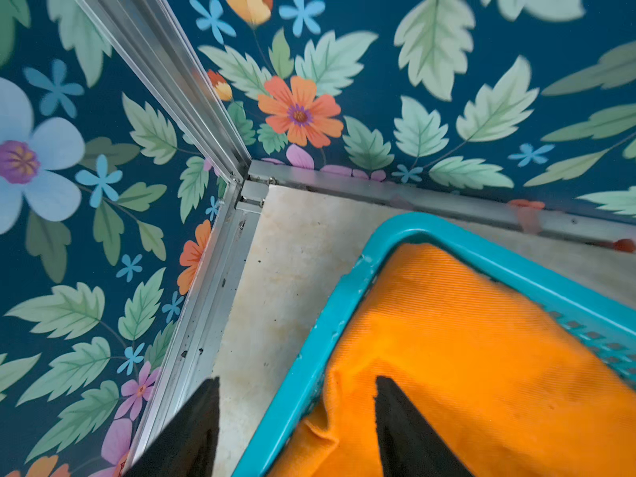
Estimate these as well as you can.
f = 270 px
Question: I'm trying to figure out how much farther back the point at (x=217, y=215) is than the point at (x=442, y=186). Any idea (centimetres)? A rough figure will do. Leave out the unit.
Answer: 6

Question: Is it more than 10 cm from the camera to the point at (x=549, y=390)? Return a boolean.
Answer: true

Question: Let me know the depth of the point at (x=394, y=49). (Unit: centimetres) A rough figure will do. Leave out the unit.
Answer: 18

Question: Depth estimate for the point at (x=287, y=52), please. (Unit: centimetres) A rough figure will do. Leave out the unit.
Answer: 21

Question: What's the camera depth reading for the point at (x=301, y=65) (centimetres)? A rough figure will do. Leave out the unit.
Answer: 21

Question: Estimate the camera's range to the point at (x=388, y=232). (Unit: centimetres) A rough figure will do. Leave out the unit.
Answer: 21

